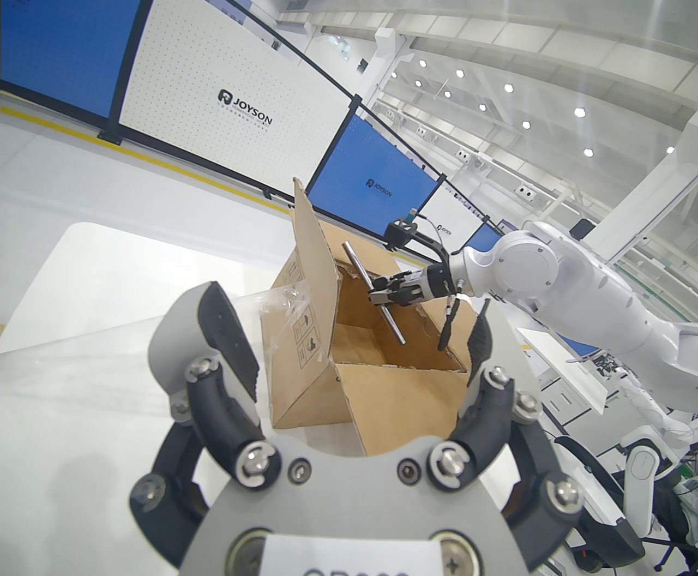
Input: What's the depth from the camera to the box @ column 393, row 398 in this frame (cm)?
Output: 29.9 centimetres
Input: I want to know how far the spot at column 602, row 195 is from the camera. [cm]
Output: 497.8 centimetres
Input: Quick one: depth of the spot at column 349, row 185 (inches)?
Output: 103.3 inches
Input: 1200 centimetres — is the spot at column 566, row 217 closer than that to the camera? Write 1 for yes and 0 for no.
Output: 1
